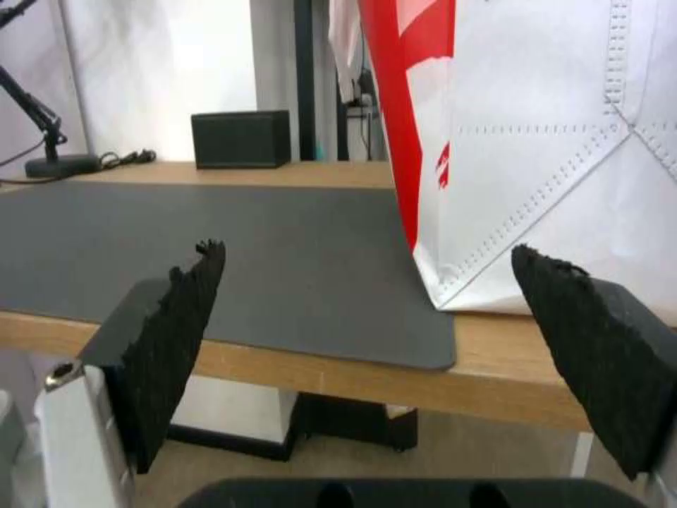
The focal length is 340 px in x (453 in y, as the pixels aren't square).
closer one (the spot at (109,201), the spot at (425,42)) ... the spot at (425,42)
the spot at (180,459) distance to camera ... 48 inches
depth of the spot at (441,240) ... 9 inches
